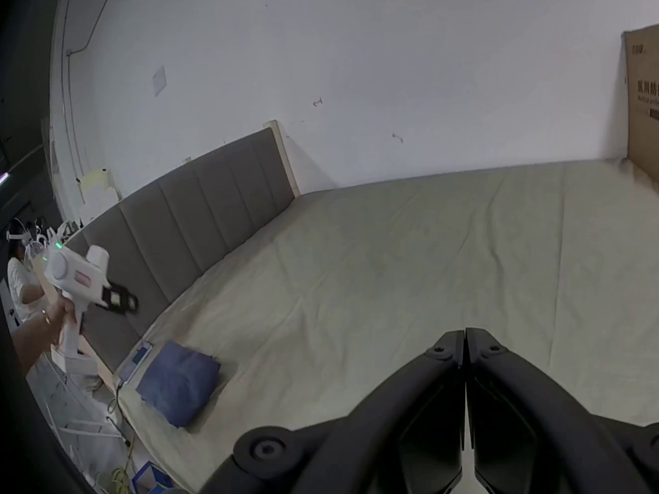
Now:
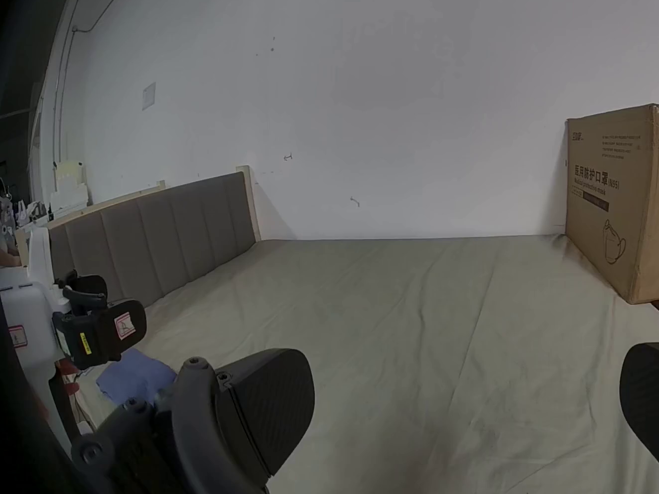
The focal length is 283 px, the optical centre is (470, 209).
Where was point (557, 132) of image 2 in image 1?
[613, 48]
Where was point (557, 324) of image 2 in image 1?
[647, 256]
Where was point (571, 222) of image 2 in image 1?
[634, 145]
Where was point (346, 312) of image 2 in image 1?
[407, 260]
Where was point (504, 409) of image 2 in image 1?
[612, 361]
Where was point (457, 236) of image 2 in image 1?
[512, 164]
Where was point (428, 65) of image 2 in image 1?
out of view
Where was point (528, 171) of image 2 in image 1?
[585, 88]
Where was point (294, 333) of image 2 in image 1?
[350, 292]
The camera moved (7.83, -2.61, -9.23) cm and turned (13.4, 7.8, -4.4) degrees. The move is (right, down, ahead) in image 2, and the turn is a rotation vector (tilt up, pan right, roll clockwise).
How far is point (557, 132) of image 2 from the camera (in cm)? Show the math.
Match in image 1: (613, 48)
Lens distortion: too large to triangulate
Depth: about 113.3 cm
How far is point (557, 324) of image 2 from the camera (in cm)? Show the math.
Match in image 1: (647, 256)
Lens distortion: too large to triangulate
Depth: about 58.9 cm
